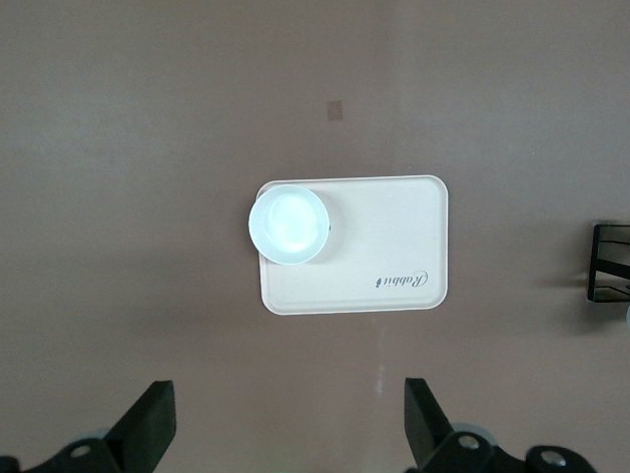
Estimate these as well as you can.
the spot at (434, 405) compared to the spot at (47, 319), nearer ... spot at (434, 405)
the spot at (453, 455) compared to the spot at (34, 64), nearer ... spot at (453, 455)
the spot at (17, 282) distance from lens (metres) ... 0.639
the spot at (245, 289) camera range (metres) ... 0.643
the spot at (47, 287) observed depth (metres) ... 0.640
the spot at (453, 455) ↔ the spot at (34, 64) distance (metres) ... 0.753
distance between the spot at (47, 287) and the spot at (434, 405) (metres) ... 0.708
